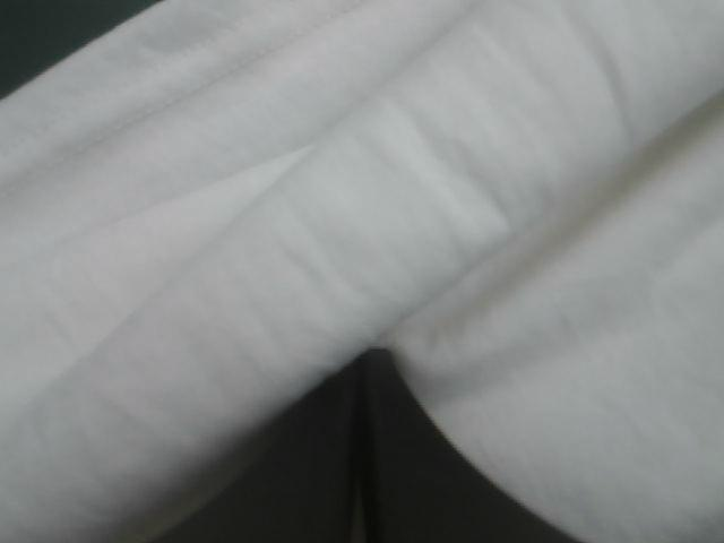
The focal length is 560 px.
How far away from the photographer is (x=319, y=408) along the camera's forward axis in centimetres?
9.1

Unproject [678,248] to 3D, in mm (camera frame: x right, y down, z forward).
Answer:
(65, 1, 115)

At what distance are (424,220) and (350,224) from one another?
0.01 metres

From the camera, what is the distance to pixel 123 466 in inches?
4.23

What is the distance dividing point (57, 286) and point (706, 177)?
132 mm

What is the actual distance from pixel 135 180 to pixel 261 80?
0.03m

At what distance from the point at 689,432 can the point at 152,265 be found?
4.42 inches

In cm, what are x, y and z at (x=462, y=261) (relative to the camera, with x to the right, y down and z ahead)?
(2.0, 0.4, 10.8)

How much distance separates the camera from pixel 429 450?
0.259 ft

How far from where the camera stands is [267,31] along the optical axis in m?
0.12

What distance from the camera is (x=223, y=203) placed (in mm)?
112

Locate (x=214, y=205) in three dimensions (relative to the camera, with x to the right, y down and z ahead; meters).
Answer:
(-0.029, -0.008, 0.112)

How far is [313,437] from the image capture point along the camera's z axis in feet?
0.27

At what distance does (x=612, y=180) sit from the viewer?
0.373 feet

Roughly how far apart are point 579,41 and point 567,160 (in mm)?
22

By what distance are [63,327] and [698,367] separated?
0.13m

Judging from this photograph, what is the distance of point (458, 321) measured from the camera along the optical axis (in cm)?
11.4

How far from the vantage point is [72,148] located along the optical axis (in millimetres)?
117
